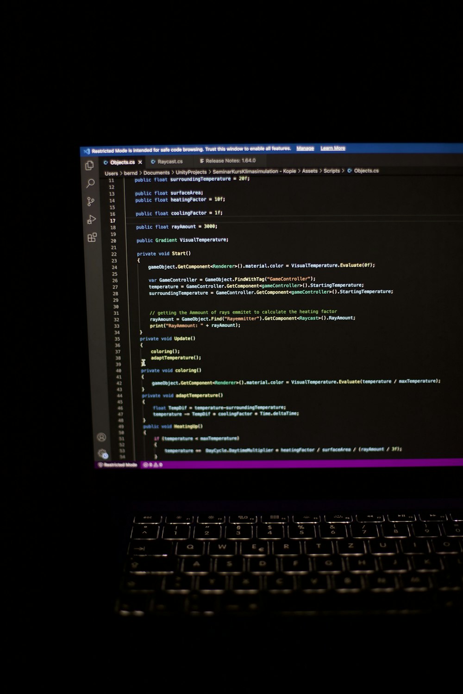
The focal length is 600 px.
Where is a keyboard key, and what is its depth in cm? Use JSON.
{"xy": [151, 548], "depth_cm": 35.9}
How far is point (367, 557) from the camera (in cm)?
34.9
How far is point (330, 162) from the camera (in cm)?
39.2
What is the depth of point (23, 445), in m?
0.44
